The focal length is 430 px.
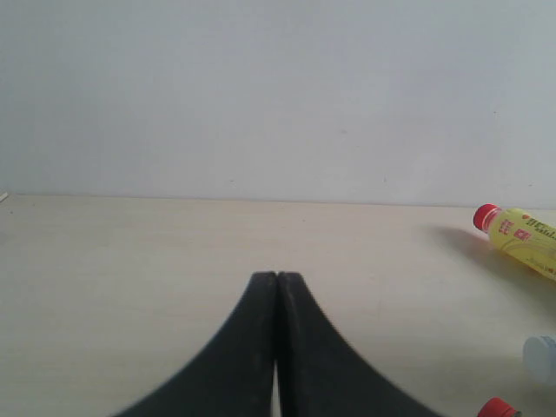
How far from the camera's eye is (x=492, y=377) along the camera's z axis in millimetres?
389

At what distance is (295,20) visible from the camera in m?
0.59

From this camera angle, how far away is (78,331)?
414 millimetres

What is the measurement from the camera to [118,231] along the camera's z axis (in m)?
0.60

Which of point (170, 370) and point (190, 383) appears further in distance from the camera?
point (170, 370)

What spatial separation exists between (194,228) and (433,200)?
407 millimetres

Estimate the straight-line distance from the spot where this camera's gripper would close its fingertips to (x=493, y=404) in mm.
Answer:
269

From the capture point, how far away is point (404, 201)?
731 millimetres

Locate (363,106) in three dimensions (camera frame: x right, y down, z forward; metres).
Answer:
(0.133, -0.126, 0.652)

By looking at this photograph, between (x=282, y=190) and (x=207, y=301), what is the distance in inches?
11.23

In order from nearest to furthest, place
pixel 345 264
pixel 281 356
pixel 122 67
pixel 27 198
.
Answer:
pixel 281 356 → pixel 345 264 → pixel 122 67 → pixel 27 198

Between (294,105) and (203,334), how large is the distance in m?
0.36

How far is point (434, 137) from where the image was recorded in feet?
2.24

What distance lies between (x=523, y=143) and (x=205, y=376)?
75.7 cm

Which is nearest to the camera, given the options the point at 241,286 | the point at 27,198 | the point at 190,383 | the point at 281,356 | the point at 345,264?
the point at 190,383

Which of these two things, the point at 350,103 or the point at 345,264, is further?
the point at 350,103

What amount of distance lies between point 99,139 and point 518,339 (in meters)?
0.60

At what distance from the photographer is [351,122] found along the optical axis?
66.2 centimetres

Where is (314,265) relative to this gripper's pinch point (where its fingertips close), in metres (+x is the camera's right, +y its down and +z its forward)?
(0.047, 0.064, 0.422)

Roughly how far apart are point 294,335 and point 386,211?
64.6 cm

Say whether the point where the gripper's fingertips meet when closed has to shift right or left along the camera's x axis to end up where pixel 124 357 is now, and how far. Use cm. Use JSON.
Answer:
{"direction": "left", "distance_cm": 13.8}

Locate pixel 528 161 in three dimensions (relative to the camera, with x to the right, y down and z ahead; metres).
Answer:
(0.415, -0.046, 0.711)

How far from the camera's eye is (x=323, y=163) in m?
0.69

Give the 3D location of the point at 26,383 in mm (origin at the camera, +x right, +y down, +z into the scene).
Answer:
(-205, 160, 354)

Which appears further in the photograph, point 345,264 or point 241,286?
point 345,264

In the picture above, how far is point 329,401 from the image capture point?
6.1cm

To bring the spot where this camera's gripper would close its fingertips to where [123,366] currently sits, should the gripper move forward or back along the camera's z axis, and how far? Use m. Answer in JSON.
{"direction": "forward", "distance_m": 0.258}
